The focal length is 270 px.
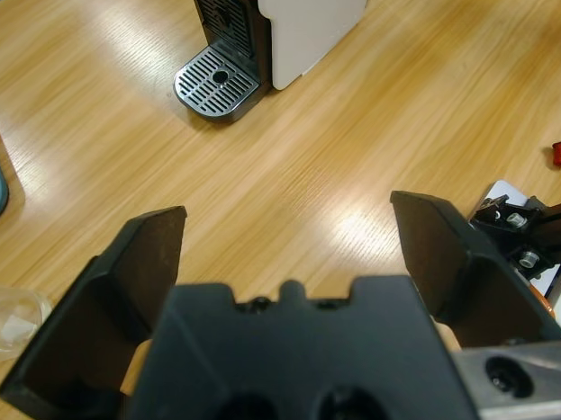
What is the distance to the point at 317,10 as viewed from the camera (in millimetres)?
291

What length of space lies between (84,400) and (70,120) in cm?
37.3

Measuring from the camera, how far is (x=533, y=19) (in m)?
0.414

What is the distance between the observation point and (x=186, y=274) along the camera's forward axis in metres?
0.283

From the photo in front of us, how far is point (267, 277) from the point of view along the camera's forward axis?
0.284 meters

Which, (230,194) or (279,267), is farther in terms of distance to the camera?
(230,194)

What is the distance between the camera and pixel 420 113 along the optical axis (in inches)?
13.85

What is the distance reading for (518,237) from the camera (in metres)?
0.268

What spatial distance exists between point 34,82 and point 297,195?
1.193 feet

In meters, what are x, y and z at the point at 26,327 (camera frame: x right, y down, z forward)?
(-0.256, 0.119, 0.259)

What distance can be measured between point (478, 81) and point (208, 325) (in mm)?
473

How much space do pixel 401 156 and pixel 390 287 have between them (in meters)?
0.313

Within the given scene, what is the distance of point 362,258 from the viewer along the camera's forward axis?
29.3 centimetres

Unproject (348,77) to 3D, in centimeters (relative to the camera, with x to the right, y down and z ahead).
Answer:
(9.1, -17.5, 36.4)

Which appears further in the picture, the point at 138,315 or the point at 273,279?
the point at 273,279

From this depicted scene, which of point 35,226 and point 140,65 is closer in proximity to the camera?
point 35,226

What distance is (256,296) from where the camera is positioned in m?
0.278

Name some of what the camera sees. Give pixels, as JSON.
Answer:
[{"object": "glass", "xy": [13, 317]}]
